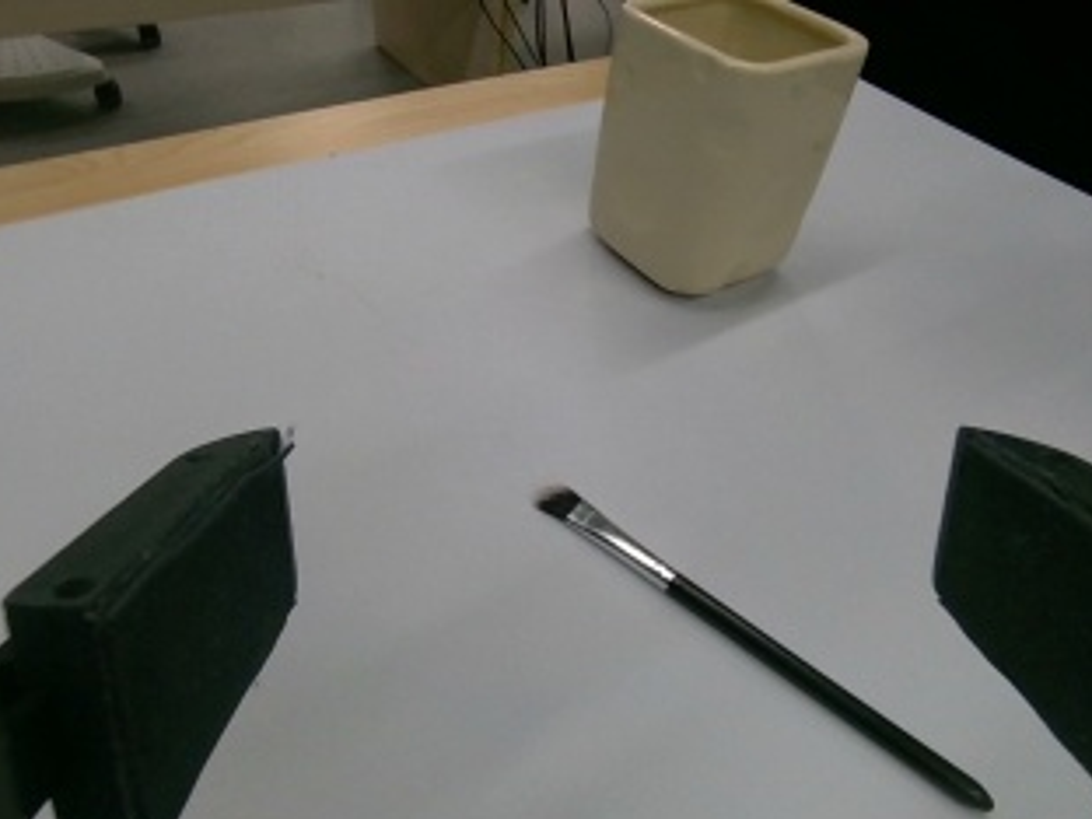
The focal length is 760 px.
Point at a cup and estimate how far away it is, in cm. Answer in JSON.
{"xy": [722, 131], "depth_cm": 28.4}
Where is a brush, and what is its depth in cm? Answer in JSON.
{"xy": [705, 607], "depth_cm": 23.3}
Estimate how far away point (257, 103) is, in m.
1.718
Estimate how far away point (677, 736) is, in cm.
20.8
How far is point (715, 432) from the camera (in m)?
0.292
